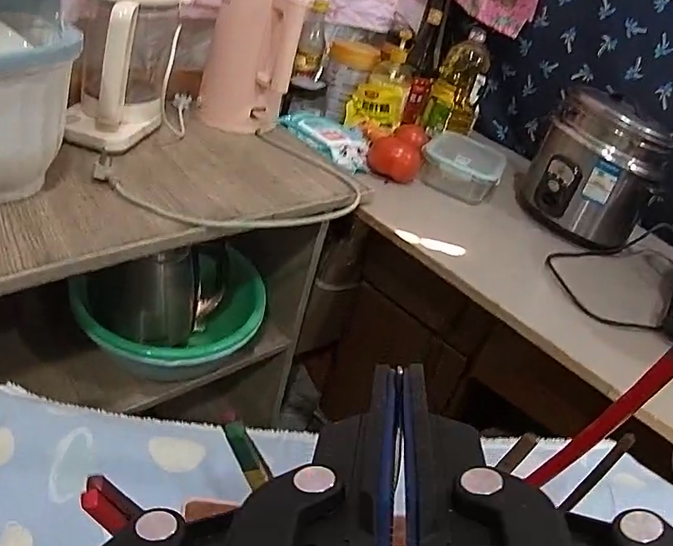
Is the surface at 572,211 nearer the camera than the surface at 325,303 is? Yes
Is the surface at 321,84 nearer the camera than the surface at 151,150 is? No
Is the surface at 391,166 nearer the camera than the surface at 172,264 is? No
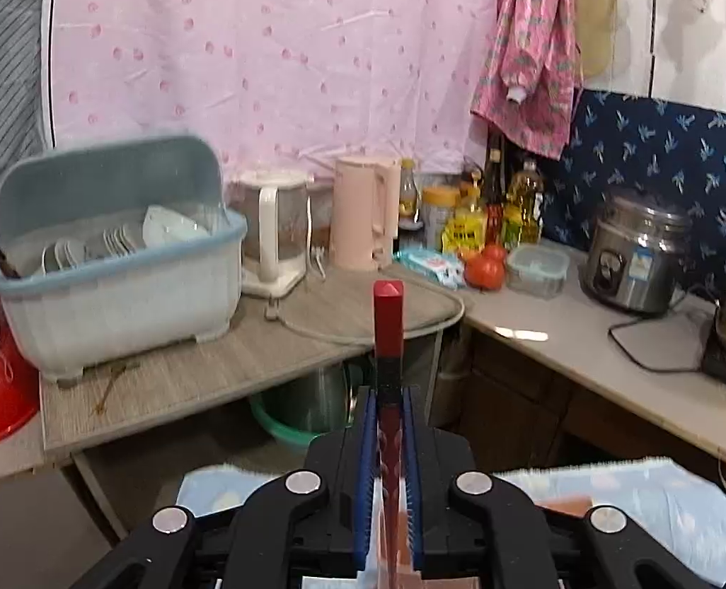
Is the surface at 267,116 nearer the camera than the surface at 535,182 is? Yes
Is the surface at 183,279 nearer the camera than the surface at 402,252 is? Yes
